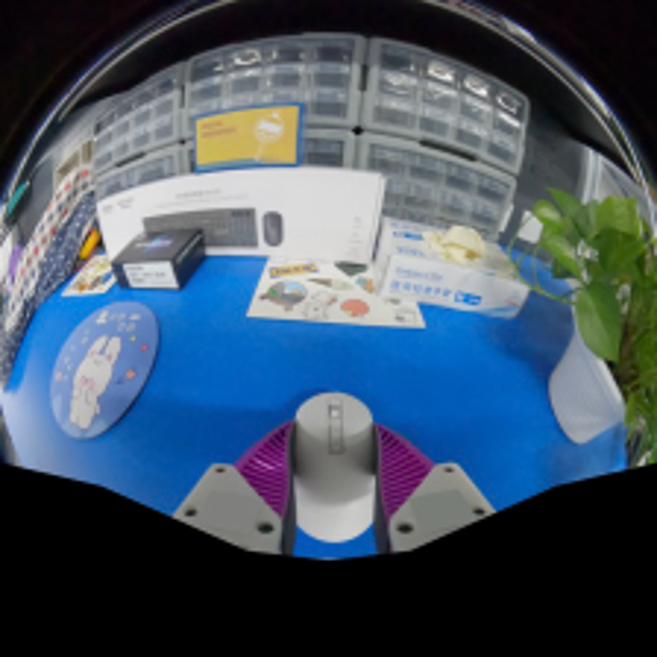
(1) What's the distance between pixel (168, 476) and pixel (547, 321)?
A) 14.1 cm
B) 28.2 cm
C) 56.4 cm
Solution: C
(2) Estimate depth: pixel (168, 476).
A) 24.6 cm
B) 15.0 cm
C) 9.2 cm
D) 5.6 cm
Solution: B
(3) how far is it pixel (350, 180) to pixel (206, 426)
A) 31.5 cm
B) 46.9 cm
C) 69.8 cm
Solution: A
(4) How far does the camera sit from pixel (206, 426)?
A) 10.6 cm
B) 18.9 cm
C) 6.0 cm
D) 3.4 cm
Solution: B
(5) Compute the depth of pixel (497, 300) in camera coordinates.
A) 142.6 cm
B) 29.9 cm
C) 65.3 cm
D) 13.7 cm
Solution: B
